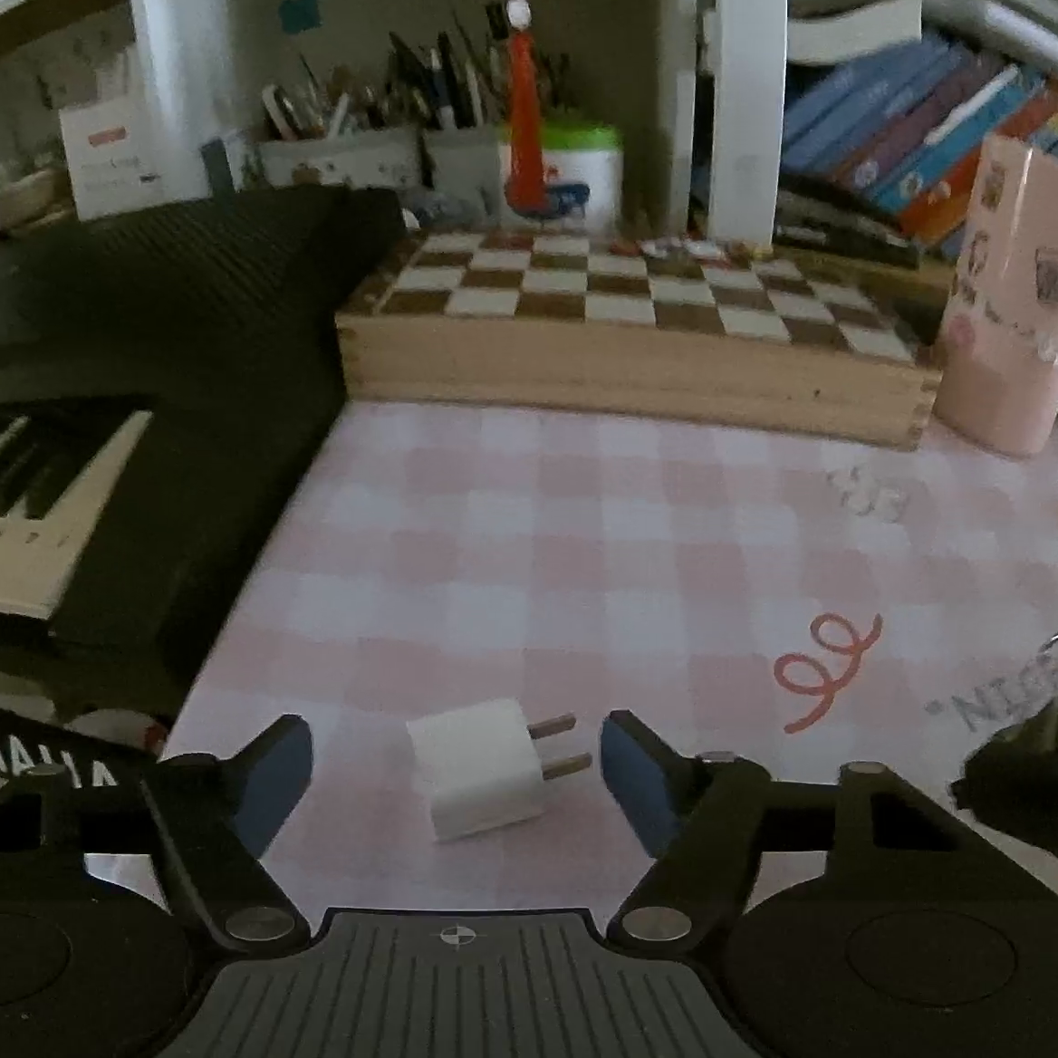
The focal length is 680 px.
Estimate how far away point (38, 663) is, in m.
0.222
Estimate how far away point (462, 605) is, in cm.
22.1
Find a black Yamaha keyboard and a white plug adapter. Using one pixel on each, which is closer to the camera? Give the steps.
Black Yamaha keyboard: pixel (6, 408), depth ≈ 31.5 cm
White plug adapter: pixel (480, 769), depth ≈ 15.1 cm
Depths: 15.1 < 31.5
Closer to the camera: white plug adapter
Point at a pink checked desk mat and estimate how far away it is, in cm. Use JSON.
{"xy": [595, 527], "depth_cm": 24.4}
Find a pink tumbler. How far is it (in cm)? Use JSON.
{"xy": [1019, 301], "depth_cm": 22.5}
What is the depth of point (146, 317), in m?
0.323
